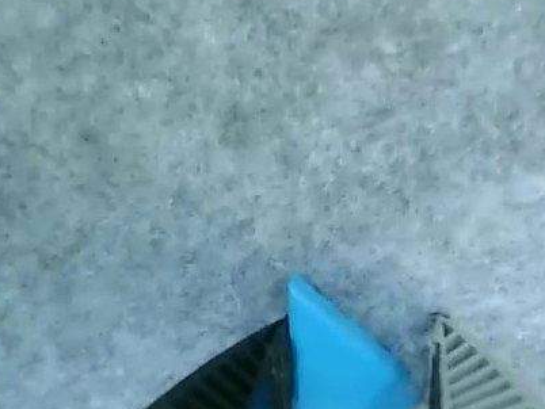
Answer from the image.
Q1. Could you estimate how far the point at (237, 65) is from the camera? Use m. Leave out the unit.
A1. 0.122

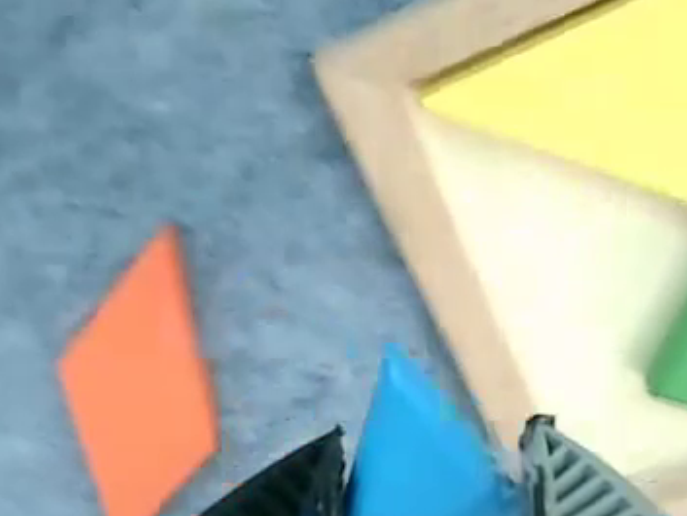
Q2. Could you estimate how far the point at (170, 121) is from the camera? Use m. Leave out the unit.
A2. 0.159

